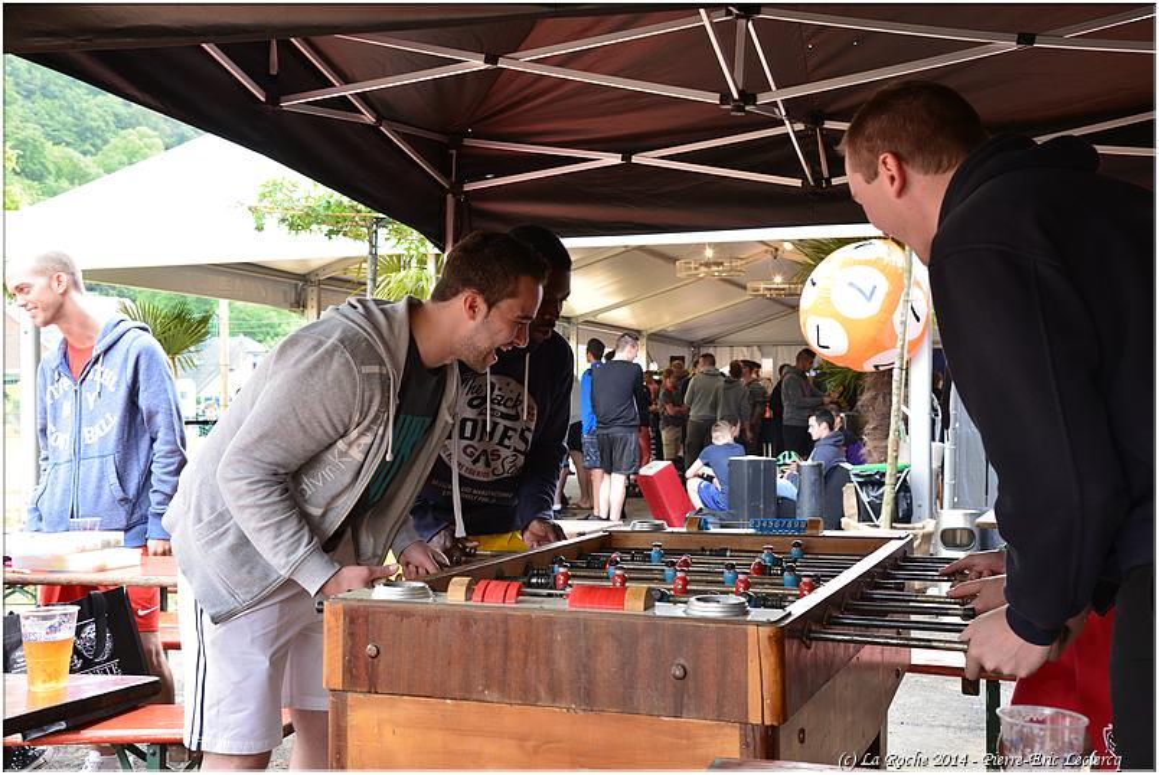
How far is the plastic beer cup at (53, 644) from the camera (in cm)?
227.0
